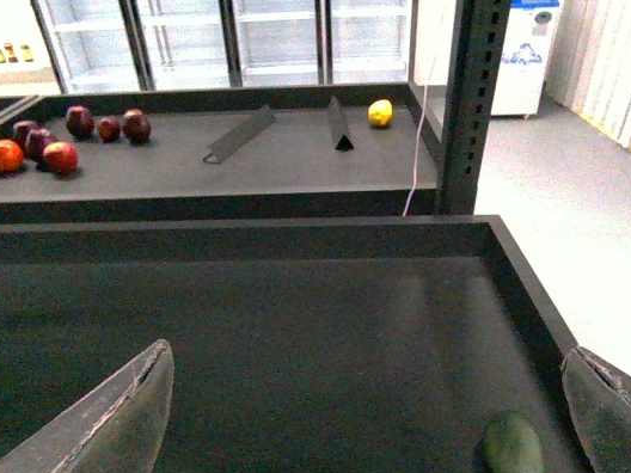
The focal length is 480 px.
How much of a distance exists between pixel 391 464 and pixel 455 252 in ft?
1.371

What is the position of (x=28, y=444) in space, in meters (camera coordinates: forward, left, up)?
(0.067, 0.041, -0.030)

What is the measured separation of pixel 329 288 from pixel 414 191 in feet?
0.823

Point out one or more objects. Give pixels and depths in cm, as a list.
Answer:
- dark green fruit (514, 456): 44.6 cm
- upright post (478, 81): 69.9 cm

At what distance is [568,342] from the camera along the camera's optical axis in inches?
21.74

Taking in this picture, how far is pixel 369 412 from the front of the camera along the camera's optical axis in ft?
1.796

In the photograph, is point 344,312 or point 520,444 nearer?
point 520,444

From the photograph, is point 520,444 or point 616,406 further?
point 520,444

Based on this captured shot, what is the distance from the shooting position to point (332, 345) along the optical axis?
646 mm

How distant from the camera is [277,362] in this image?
624 mm

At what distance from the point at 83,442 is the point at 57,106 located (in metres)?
1.702

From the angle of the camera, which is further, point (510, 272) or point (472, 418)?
point (510, 272)

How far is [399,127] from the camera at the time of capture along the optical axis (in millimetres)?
1358

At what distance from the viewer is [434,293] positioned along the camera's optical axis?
28.94 inches

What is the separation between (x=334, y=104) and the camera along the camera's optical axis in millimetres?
1458

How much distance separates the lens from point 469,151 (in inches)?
30.18

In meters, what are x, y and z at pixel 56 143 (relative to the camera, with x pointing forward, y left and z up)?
(1.167, 0.624, 0.223)

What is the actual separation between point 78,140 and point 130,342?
0.917 metres
